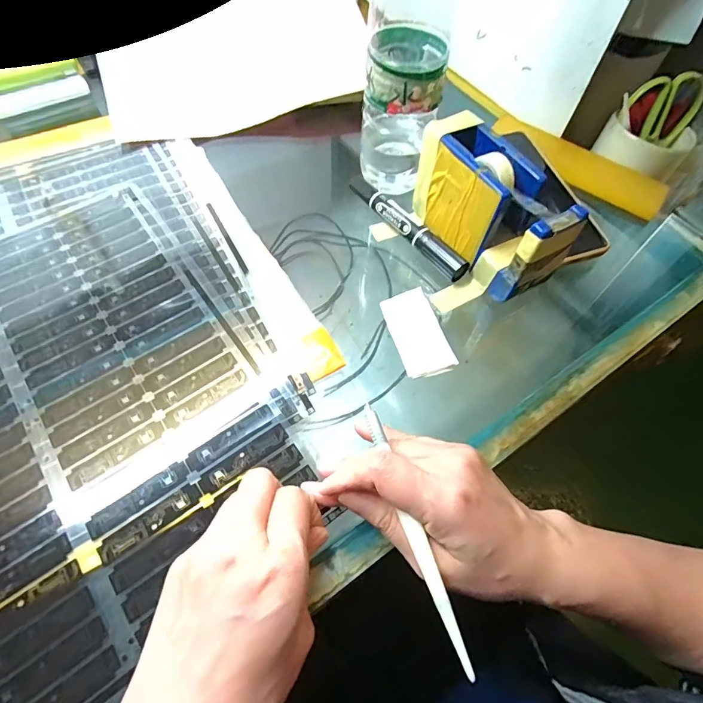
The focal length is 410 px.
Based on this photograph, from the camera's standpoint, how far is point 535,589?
0.706 ft

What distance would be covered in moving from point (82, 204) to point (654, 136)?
0.57m

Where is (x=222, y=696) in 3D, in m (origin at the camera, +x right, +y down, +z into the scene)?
(-0.050, 0.133, 0.158)

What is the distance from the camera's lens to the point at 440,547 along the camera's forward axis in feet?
0.69

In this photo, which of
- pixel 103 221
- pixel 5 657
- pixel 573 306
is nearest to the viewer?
pixel 5 657

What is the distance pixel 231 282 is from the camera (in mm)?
329

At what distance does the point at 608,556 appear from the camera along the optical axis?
0.754 ft

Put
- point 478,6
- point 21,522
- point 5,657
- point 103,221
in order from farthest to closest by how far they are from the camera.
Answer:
1. point 478,6
2. point 103,221
3. point 21,522
4. point 5,657

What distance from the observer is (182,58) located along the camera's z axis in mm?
482

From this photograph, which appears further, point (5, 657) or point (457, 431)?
point (457, 431)

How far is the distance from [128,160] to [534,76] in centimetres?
42.6

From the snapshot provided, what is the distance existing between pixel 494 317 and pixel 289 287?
12.43 inches

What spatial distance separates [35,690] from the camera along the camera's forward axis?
0.20 meters

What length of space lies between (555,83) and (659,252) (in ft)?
0.66

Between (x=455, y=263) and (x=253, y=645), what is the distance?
0.28m

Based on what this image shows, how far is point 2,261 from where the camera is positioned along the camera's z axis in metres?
0.33

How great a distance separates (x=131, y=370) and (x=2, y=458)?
0.09 m

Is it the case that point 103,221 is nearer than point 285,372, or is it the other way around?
point 285,372

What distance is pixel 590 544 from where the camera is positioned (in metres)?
0.23

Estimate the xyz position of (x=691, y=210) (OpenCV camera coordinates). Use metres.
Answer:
(0.334, -0.139, 0.402)

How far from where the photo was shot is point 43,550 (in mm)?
231

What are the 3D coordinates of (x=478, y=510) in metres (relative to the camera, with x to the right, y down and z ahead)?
(0.064, 0.081, 0.208)

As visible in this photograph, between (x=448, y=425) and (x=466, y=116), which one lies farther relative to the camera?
(x=448, y=425)
